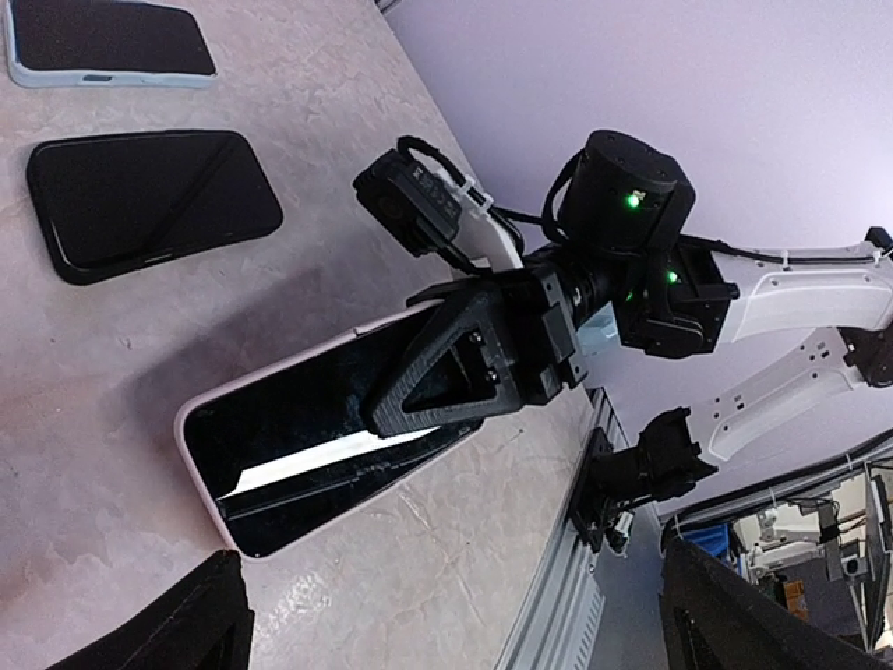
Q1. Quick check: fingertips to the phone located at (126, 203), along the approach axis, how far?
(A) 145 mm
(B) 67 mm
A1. (A) 145 mm

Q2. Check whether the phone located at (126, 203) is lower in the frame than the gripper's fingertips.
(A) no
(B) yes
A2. (A) no

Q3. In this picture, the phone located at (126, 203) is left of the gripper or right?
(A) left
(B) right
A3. (A) left

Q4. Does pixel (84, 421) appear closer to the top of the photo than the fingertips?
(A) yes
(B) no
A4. (A) yes

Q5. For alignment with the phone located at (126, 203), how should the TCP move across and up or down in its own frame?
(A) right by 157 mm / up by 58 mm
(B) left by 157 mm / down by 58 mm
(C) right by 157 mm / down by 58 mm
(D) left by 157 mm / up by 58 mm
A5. (D) left by 157 mm / up by 58 mm

